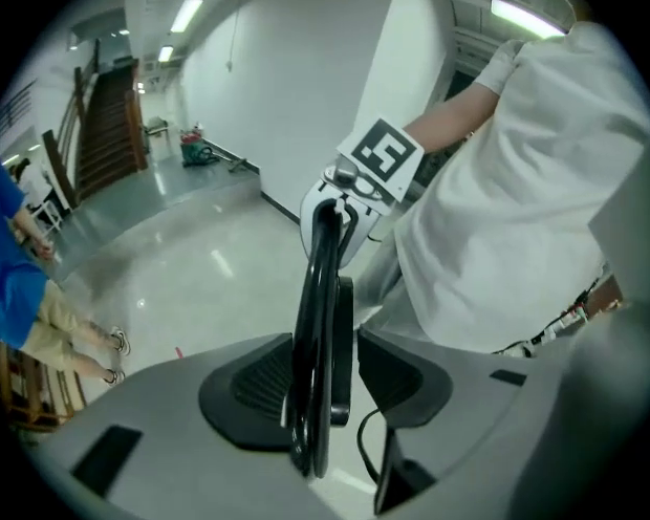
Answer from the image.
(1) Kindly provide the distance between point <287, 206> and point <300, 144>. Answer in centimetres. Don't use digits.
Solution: sixty-five centimetres
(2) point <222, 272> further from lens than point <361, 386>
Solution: yes
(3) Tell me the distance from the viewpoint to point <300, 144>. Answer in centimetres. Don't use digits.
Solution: one hundred twenty-two centimetres
